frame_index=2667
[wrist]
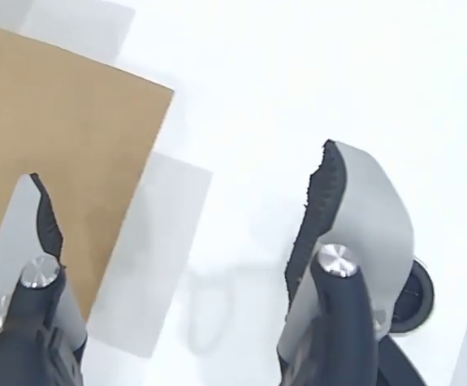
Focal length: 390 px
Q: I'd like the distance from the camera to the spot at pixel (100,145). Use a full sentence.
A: Relative to the camera, the spot at pixel (100,145) sits at a depth of 16.9 centimeters.
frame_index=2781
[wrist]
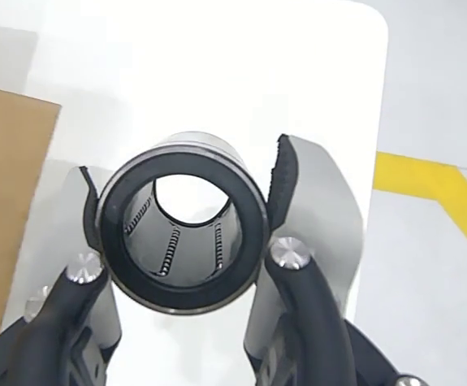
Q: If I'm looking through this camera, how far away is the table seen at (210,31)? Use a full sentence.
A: The table seen at (210,31) sits 37.1 centimeters from the camera.
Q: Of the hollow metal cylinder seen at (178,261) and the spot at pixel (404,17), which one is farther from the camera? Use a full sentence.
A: Comparing the spot at pixel (404,17) with the hollow metal cylinder seen at (178,261), the object at greater depth is the spot at pixel (404,17).
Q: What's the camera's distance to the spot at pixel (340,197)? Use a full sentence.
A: The photo places the spot at pixel (340,197) at a depth of 10.0 centimeters.
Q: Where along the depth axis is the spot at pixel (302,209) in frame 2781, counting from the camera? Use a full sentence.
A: The spot at pixel (302,209) in frame 2781 has a depth from the camera of 9.6 centimeters.
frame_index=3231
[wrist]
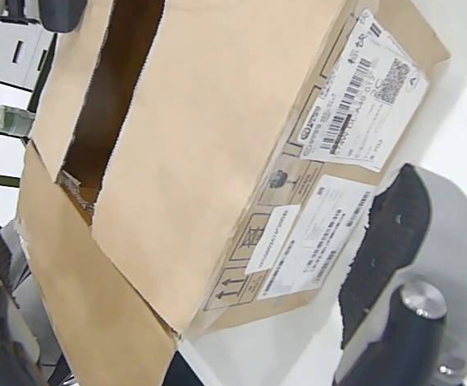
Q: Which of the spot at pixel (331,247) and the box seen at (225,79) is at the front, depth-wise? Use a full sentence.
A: Measured from the camera, the closer of the spot at pixel (331,247) and the box seen at (225,79) is the box seen at (225,79).
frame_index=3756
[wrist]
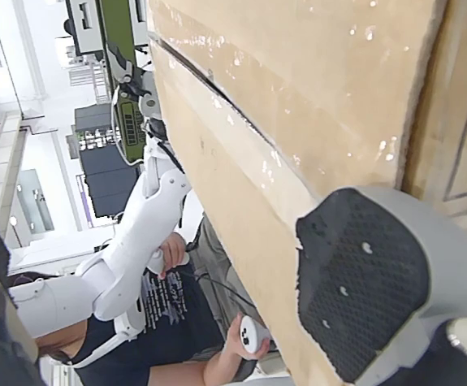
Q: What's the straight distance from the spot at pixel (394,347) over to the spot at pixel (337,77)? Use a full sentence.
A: The vector from the spot at pixel (394,347) to the spot at pixel (337,77) has a length of 6.3 centimeters.
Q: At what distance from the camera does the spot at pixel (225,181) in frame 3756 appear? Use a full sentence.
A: The z-distance from the camera to the spot at pixel (225,181) in frame 3756 is 22.9 centimeters.
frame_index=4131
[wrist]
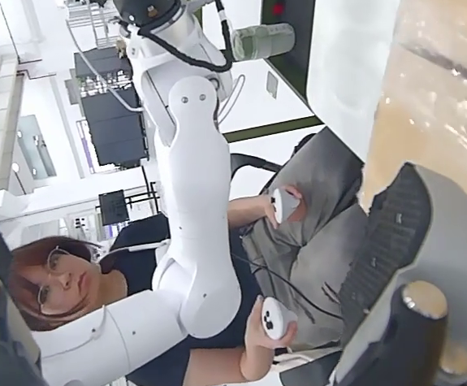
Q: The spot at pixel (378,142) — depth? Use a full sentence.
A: The distance between the lens and the spot at pixel (378,142) is 22.4 centimeters.
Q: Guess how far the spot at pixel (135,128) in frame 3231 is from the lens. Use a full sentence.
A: The spot at pixel (135,128) in frame 3231 appears at a camera distance of 27.3 centimeters.
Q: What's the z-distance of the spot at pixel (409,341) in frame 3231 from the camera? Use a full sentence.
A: The distance from the camera to the spot at pixel (409,341) in frame 3231 is 7.5 centimeters.
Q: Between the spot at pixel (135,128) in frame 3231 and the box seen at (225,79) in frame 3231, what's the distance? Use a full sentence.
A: The distance from the spot at pixel (135,128) in frame 3231 to the box seen at (225,79) in frame 3231 is 8.6 centimeters.
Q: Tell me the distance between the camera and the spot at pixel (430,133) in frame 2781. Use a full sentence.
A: The spot at pixel (430,133) in frame 2781 sits 102.9 centimeters from the camera.
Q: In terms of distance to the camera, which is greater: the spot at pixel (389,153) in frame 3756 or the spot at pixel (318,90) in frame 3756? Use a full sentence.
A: Of the spot at pixel (389,153) in frame 3756 and the spot at pixel (318,90) in frame 3756, the more remote from the camera is the spot at pixel (318,90) in frame 3756.
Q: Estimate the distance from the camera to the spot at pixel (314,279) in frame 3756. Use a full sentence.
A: Measured from the camera, the spot at pixel (314,279) in frame 3756 is 10.1 centimeters away.
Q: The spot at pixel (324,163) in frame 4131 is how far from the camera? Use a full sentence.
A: The distance from the camera to the spot at pixel (324,163) in frame 4131 is 80.6 centimeters.
